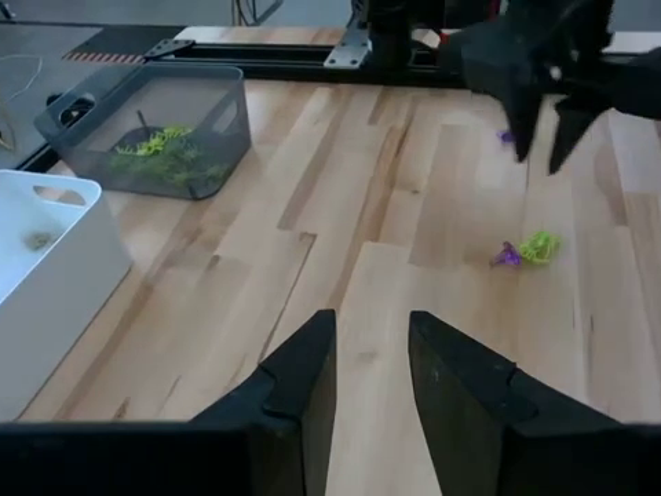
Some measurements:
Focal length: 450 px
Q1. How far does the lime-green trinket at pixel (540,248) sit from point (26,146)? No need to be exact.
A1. 2.68 m

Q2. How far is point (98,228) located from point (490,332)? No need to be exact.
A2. 0.32 m

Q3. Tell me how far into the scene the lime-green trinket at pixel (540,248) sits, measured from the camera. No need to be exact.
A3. 0.37 m

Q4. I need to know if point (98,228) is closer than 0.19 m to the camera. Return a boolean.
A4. false

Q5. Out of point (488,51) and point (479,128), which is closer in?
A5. point (488,51)

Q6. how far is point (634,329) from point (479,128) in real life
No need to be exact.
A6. 0.27 m

